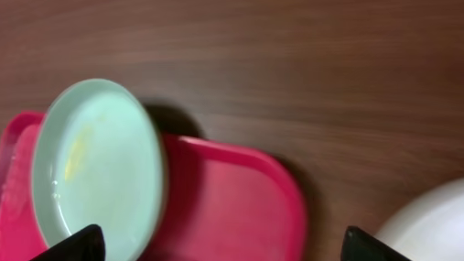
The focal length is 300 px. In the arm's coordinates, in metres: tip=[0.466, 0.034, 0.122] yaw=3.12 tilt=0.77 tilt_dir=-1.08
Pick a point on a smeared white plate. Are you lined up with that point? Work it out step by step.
Smeared white plate: at (99, 176)
Going straight down, the gripper lands at: (301, 218)
Gap right in the image ~ -0.202 m
Gap up in the image ~ 0.035 m
Image right, in the arm's axes = (cos(yaw), sin(yaw)) = (cos(3.12), sin(3.12)) = (-1.000, 0.022)
Image up, in the arm's axes = (-sin(yaw), cos(yaw)) = (-0.022, -1.000)
Move = gap right * image right + gap up * image up = -0.202 * (-1.000, 0.022) + 0.035 * (-0.022, -1.000) = (0.201, -0.039) m
Goal = tip + move = (0.466, 0.034) + (0.201, -0.039) = (0.667, -0.005) m
Distance to move = sqrt(0.201**2 + (-0.039)**2) = 0.205 m
Lined up (within 0.02 m)? 0.205 >= 0.02, so no
